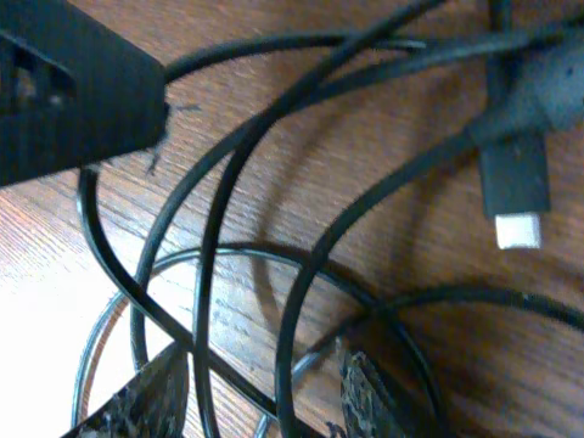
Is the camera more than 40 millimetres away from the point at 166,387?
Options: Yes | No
Yes
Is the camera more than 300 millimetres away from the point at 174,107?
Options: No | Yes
No
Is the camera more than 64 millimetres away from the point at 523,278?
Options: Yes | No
Yes
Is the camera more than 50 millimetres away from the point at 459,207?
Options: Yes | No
Yes
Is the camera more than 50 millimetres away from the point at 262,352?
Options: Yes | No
Yes
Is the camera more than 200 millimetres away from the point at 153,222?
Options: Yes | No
No
